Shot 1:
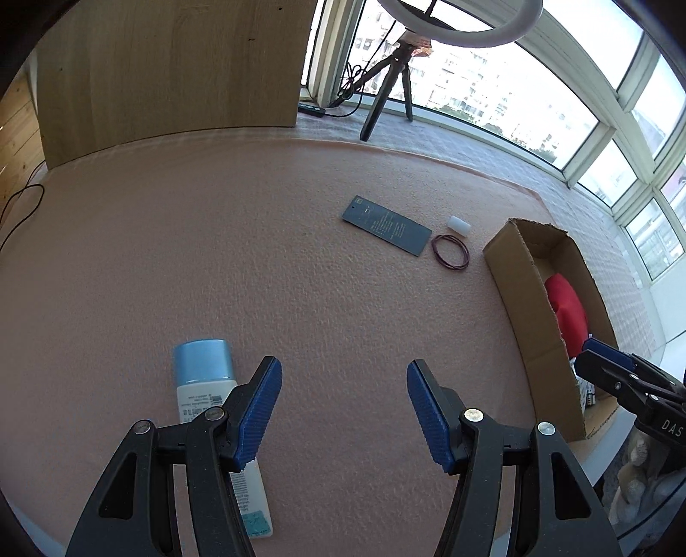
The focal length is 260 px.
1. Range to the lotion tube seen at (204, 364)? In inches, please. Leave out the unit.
5.9
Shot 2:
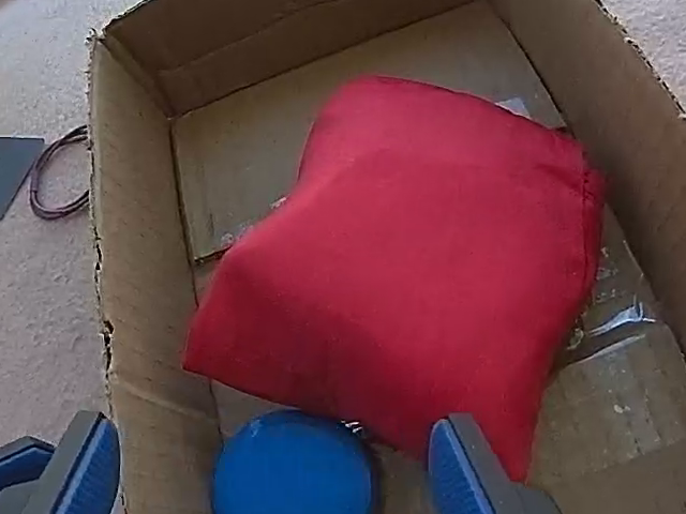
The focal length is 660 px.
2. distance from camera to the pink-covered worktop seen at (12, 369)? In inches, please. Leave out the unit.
10.8
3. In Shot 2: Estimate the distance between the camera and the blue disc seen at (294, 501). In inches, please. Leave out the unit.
7.2
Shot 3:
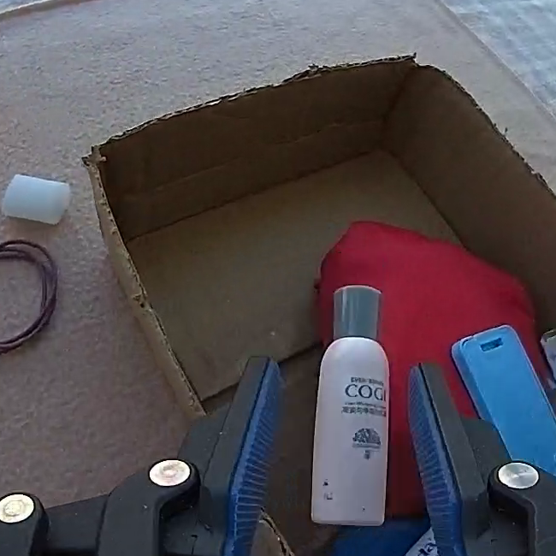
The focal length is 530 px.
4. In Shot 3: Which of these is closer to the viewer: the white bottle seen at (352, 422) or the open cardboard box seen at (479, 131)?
white bottle
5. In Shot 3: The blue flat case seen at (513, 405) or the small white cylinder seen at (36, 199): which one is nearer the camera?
blue flat case
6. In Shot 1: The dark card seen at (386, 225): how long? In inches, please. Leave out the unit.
3.8
